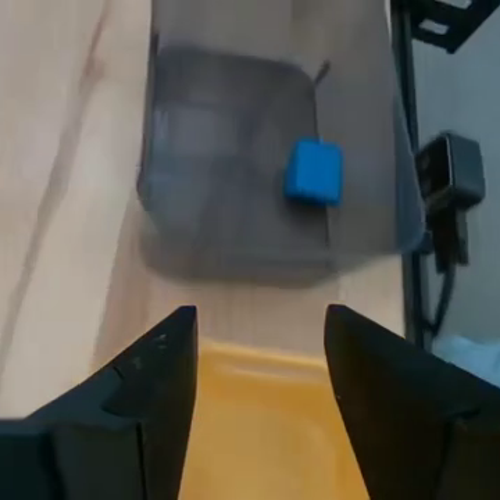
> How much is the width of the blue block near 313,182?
3.3 cm.
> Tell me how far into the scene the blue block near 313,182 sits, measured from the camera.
27.8 cm.
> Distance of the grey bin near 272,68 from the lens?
33.8 cm.
